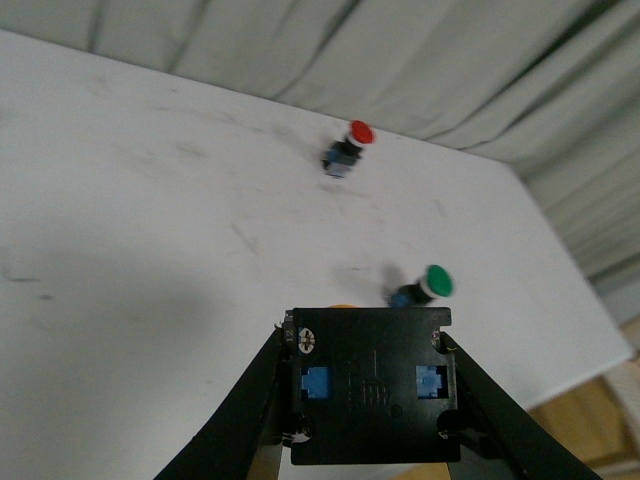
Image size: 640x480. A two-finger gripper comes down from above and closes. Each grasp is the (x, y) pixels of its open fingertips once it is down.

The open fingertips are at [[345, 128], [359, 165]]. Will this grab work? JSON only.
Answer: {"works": true}

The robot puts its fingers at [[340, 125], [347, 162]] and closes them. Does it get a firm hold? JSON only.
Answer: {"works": true}

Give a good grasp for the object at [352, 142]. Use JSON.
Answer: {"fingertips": [[329, 134], [370, 158]]}

